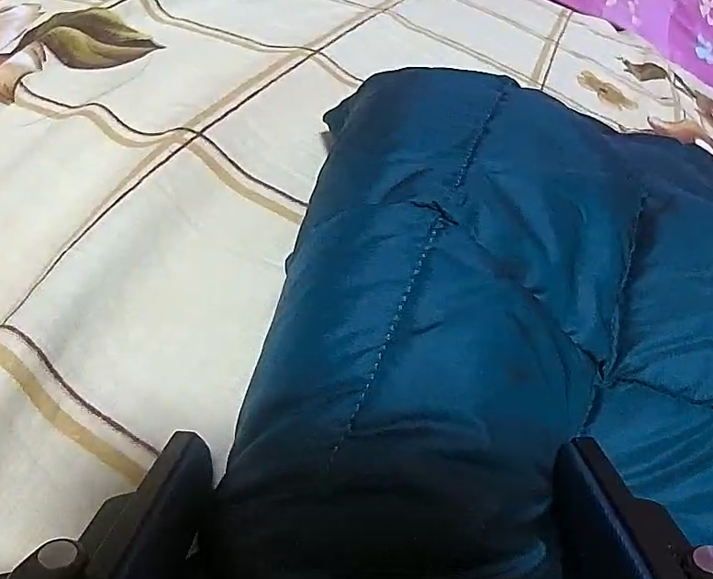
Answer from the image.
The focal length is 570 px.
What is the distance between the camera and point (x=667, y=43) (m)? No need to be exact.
about 0.54m

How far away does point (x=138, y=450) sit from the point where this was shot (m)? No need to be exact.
about 0.12m

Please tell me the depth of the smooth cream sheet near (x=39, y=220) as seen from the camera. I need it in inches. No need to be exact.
about 6in

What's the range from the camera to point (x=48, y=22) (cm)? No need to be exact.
about 23cm

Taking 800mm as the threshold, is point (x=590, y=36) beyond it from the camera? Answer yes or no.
no

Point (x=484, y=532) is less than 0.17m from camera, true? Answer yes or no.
yes

